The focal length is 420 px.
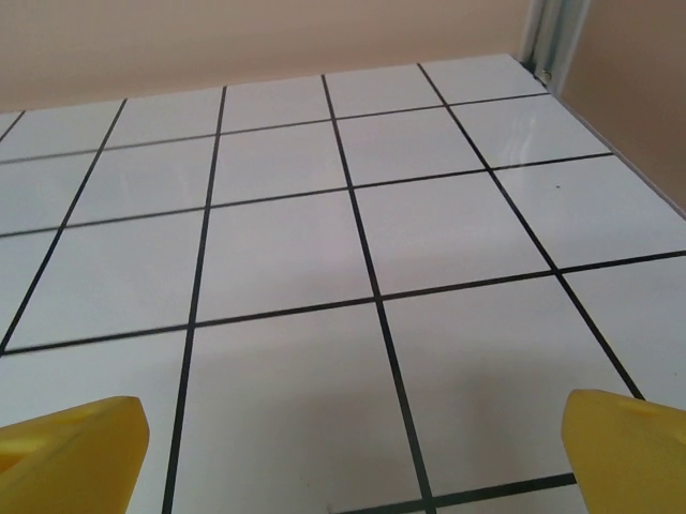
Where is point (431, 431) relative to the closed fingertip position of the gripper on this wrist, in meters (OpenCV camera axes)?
(0.035, 0.037, 0.085)

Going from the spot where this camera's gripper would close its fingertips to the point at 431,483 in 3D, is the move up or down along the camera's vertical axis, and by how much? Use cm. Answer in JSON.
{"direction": "down", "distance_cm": 5.2}

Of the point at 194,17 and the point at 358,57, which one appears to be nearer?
the point at 194,17

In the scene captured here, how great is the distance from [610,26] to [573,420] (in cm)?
41.1

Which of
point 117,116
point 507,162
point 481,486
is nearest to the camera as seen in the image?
point 481,486

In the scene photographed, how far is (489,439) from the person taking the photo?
17.4cm

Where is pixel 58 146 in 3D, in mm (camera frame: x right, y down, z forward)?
(-248, -101, 366)

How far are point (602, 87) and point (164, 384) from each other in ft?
1.35

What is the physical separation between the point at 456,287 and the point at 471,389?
6.0 centimetres

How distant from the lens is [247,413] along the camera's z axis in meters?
0.19

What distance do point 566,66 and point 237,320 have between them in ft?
1.36

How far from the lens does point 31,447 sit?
0.230 feet

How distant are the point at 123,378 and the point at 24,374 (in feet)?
0.17

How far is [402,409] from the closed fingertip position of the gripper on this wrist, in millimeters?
100

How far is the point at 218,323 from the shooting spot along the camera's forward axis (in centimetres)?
22.4

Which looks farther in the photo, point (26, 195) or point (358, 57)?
point (358, 57)

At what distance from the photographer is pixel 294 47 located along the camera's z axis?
436 mm

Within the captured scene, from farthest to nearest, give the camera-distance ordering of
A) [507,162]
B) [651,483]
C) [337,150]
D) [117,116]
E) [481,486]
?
[117,116] → [337,150] → [507,162] → [481,486] → [651,483]

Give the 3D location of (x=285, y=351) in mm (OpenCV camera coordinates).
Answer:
(-28, 45, 209)

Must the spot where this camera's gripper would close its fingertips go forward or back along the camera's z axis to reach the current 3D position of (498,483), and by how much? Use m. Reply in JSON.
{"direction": "forward", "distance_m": 0.069}

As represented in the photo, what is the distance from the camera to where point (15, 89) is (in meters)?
0.43

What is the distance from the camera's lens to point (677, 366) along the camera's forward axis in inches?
7.48

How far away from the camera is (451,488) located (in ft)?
0.53

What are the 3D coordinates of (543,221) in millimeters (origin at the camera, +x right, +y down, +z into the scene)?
(125, -25, 262)

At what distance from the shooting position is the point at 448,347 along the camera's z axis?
205 mm

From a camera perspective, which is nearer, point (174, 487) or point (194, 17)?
point (174, 487)

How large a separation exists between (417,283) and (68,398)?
7.19 inches
